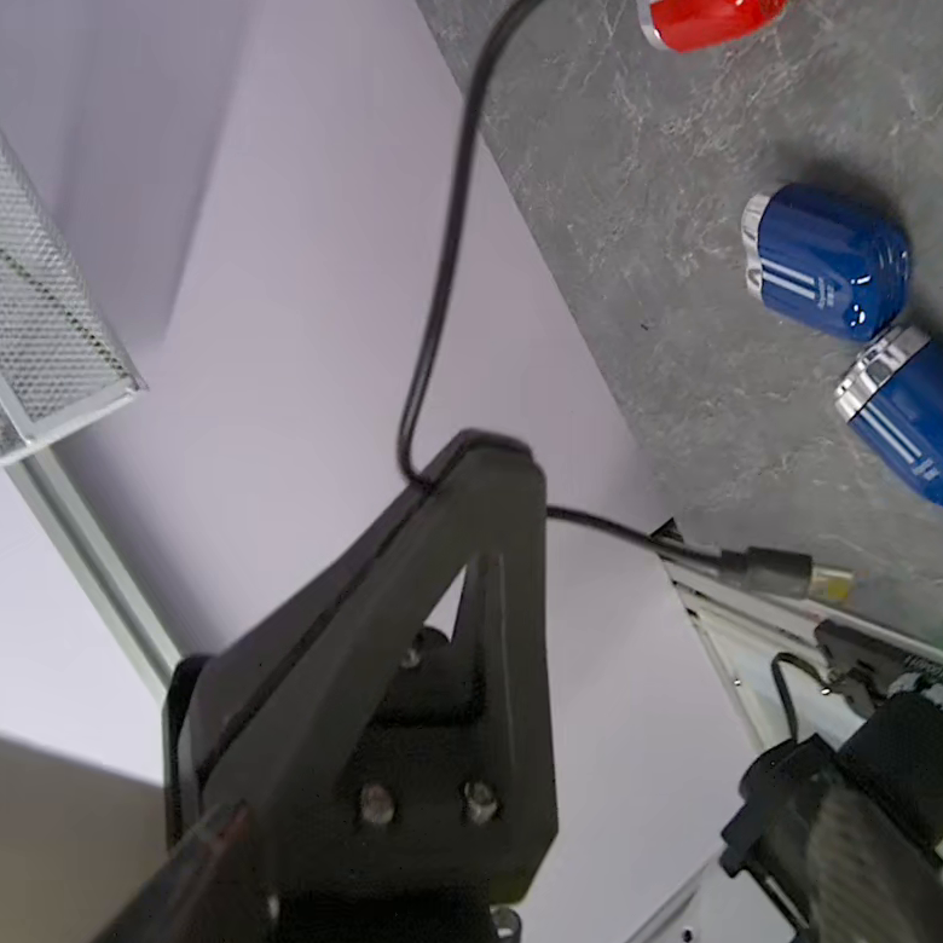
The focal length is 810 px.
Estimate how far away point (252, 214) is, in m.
0.620
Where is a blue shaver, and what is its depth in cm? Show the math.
Location: (831, 258)
Edge pixels: (741, 227), (907, 297)
Span in pixels = sqrt((907 - 741)**2 + (297 - 227)**2) = 180 px
Actual span ~ 7.2 cm
Depth = focal length * actual span / span in pixels = 810 * 7.2 / 180 = 32.4 cm
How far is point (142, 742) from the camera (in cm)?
59.8
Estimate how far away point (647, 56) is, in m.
0.405
